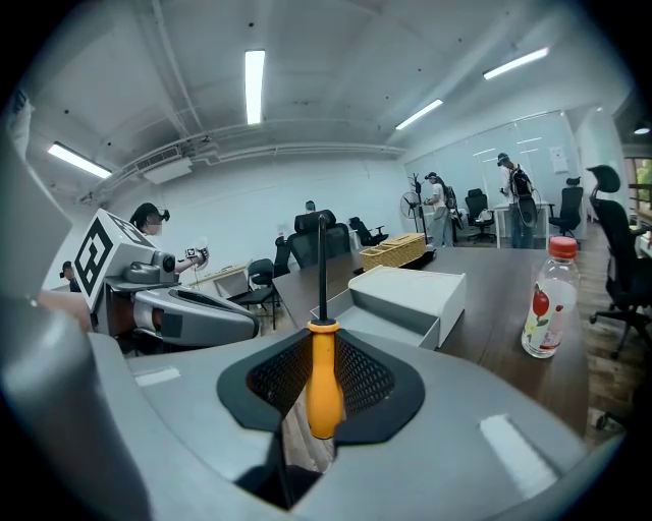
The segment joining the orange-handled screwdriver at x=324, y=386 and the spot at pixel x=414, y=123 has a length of 528 cm.
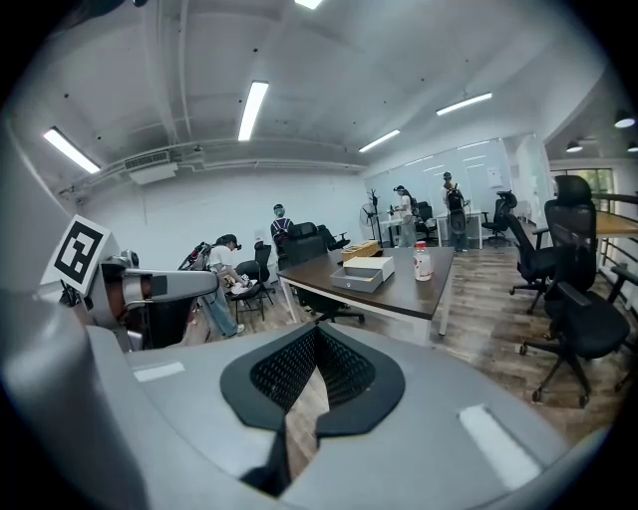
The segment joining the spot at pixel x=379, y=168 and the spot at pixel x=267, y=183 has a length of 360 cm.
